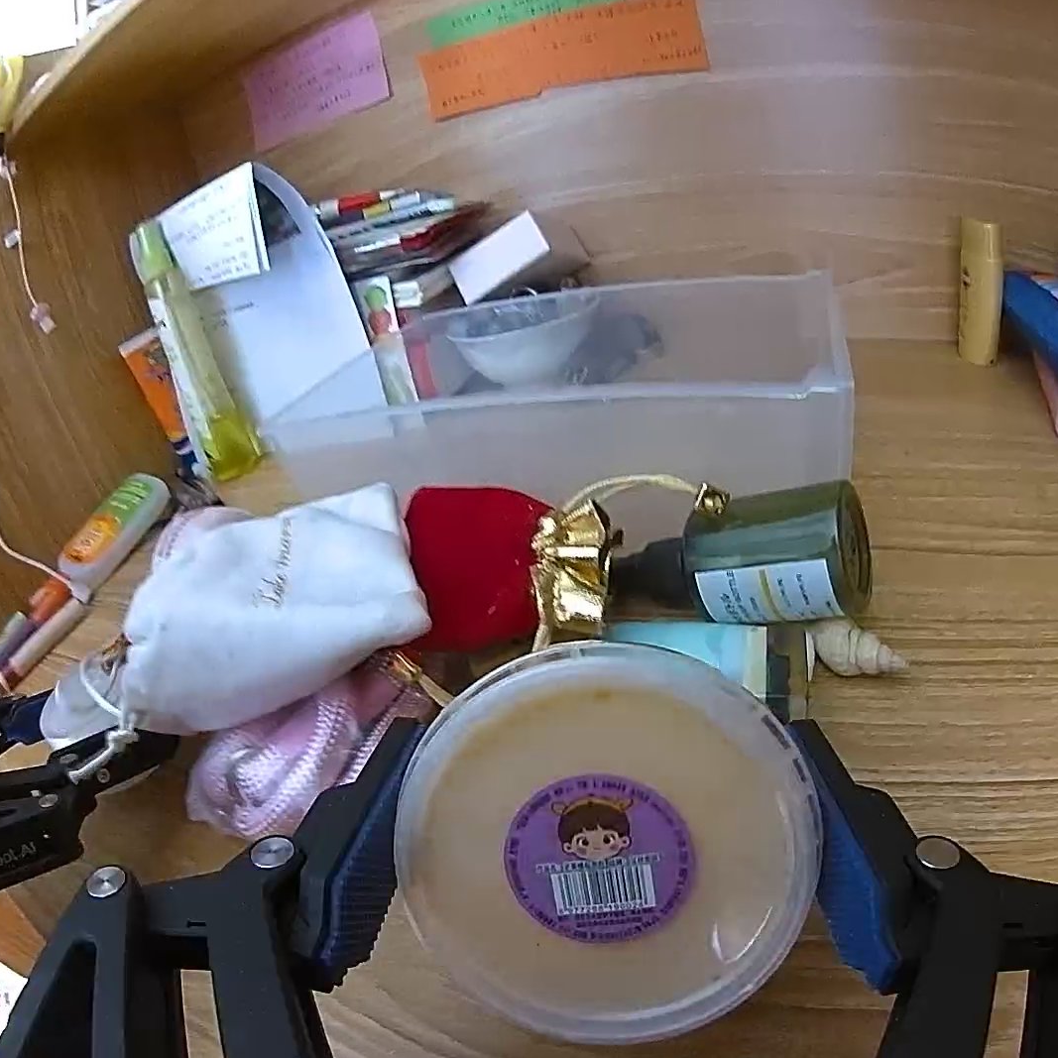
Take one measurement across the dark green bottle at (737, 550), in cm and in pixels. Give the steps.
Real size ≈ 3.8 cm
Opposite edges: (730, 500), (748, 622)
Size in pixels = √((748 - 730)² + (622 - 500)²) = 123 px
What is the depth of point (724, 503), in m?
0.19
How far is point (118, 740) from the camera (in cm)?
13.4
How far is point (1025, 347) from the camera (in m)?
0.35
